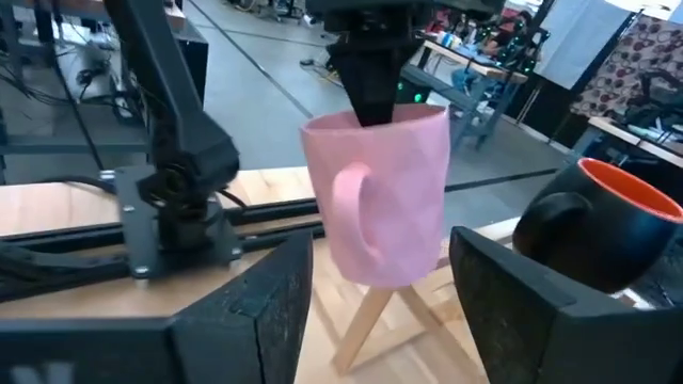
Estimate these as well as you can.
> What is the fingertip distance to the round black ceramic mug, in cm? No need to be exact. Spell it out.
Twenty-six centimetres.
> How far left or right should I steer the arm to line up with the handle at [556, 212], in cm? No need to be exact. Spell it out.
Seventeen centimetres right.
> Tell me the along-axis distance from the gripper's tips to the handle at [556, 212]. [cm] No need to be exact. Spell it out.
Sixteen centimetres.
